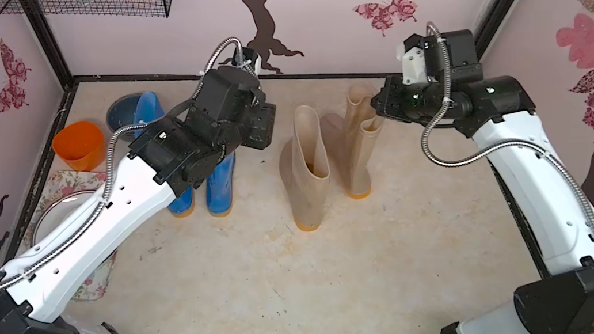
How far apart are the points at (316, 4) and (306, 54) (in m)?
0.161
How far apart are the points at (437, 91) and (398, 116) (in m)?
0.092
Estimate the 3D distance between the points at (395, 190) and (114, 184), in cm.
74.1
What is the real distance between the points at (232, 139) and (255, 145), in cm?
8.8
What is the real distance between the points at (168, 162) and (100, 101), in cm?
79.1
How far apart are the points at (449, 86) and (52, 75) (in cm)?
106.6
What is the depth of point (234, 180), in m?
1.012
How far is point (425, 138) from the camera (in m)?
0.520
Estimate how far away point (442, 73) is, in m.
0.588
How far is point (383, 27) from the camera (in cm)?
118.0
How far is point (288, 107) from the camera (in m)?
0.909
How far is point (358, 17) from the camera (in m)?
1.146
